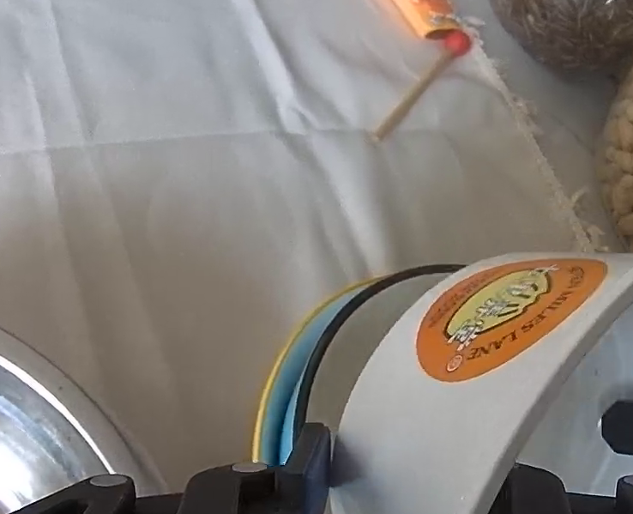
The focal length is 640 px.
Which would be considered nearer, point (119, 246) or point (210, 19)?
point (119, 246)

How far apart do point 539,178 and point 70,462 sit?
370 millimetres

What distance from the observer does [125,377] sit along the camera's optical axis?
0.24 meters

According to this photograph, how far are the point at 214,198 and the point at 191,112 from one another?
0.178ft

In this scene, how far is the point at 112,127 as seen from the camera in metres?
0.30

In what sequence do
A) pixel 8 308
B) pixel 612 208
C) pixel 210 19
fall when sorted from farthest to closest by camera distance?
pixel 612 208 → pixel 210 19 → pixel 8 308

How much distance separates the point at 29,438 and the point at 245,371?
0.11m

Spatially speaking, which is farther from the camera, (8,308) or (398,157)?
(398,157)

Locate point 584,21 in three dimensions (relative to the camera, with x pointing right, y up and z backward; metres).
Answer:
(0.221, 0.200, -0.480)

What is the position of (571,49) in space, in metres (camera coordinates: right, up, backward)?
(0.216, 0.181, -0.502)

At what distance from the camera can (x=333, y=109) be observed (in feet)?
1.23

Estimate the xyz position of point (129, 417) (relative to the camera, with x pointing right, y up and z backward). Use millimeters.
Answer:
(-74, -62, -238)

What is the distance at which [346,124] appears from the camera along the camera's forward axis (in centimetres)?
37.4

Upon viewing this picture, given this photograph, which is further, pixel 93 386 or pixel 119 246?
pixel 119 246

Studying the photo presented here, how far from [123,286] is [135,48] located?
0.15 metres

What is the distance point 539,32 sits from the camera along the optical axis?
1.653ft

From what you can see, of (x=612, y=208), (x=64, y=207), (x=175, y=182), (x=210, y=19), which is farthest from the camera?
(x=612, y=208)

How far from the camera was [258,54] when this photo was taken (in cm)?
37.3

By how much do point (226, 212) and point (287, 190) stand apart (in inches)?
1.54

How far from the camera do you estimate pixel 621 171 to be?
435 millimetres

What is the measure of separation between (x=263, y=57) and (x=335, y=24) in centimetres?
8.0

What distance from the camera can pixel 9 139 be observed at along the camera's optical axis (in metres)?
0.27

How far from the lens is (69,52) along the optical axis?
12.26 inches
